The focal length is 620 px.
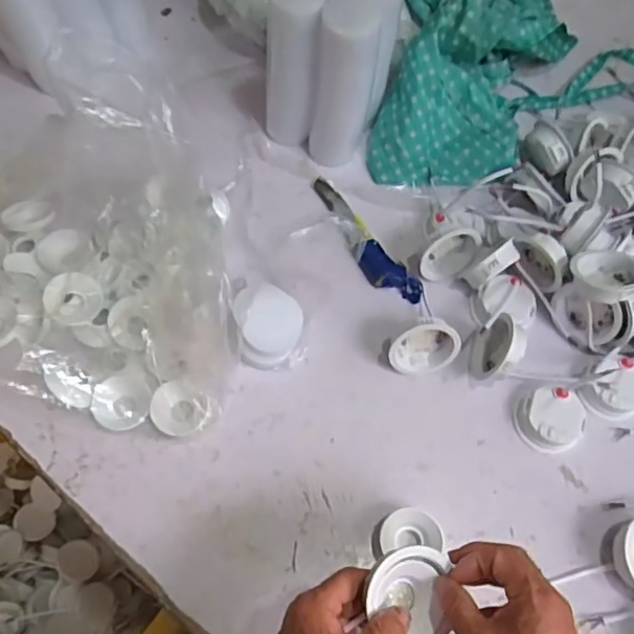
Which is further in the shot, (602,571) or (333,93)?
(333,93)

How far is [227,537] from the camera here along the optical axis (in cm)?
57.8

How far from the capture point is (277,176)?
77.2 cm

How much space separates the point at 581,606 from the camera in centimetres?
57.2

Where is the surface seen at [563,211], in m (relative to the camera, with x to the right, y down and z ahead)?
(0.295, -0.126, 0.746)

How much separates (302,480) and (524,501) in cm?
21.9

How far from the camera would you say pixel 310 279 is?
704 mm

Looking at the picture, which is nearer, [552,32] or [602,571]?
[602,571]

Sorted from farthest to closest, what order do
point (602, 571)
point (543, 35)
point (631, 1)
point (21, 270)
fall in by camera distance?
point (631, 1) → point (543, 35) → point (21, 270) → point (602, 571)

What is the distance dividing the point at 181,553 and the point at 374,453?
210mm

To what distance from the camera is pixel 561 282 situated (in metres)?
0.670

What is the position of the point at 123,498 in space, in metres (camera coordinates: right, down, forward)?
(-0.186, 0.175, 0.586)

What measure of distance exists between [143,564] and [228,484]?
10.4cm

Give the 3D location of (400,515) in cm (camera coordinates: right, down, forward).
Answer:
(7.8, 18.6, 57.5)

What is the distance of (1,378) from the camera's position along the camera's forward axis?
563 millimetres

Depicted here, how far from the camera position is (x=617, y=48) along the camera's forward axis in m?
0.900

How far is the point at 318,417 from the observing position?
2.083 feet

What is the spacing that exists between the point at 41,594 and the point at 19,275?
0.726 metres

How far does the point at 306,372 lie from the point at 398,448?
12.4 centimetres

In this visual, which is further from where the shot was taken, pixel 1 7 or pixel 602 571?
pixel 1 7

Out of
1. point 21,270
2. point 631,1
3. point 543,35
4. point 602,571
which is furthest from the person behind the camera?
point 631,1

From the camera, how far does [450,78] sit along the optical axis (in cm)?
77.9

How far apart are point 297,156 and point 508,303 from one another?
320 mm
